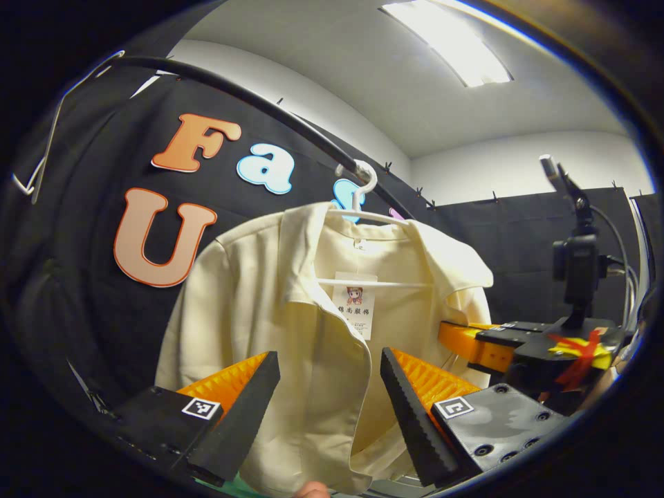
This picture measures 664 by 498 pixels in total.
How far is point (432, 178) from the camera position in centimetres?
212.9

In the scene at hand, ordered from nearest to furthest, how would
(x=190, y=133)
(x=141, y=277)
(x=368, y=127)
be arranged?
(x=141, y=277) → (x=190, y=133) → (x=368, y=127)

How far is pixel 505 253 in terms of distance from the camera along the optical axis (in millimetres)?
982

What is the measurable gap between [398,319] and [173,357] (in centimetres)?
28.2

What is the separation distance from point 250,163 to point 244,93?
65.6 cm

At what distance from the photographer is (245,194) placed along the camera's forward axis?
72.9 centimetres

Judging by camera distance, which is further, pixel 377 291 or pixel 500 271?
pixel 500 271

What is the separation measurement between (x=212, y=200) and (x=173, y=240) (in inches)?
7.86

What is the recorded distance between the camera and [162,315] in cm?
49.9

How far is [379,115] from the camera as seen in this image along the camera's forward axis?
188.7 cm

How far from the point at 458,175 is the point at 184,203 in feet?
7.608

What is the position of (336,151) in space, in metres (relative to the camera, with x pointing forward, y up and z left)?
(0.263, 0.143, -0.006)

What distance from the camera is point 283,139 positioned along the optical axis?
84.9 cm

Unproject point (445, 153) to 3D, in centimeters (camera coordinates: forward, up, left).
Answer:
(208.7, 125.4, -129.8)

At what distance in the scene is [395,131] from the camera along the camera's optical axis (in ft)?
6.760

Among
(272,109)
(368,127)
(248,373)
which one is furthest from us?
(368,127)

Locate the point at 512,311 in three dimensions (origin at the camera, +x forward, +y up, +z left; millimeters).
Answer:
(873, -388, -995)

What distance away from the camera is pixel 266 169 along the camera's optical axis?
0.790m

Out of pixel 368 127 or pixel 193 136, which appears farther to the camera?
pixel 368 127

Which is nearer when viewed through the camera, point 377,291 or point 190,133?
point 377,291

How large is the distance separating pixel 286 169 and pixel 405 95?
1.737m

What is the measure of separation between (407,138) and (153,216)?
251.8 cm

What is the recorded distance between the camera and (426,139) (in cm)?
207.3
